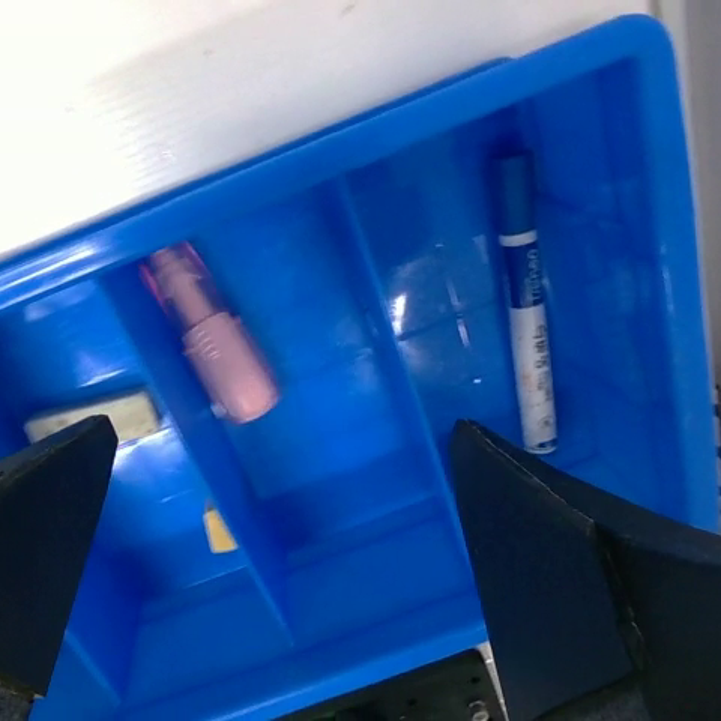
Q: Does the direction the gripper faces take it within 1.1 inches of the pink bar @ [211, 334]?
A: no
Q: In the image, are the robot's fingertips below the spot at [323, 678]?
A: no
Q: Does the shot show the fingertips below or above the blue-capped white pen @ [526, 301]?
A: below
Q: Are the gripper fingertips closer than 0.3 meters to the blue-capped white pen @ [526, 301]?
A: yes
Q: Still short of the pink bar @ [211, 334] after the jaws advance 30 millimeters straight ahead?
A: yes
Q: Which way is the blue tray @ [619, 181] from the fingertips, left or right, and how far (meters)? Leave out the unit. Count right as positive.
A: +0.104
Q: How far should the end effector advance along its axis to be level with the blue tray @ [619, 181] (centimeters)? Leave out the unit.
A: 7.8
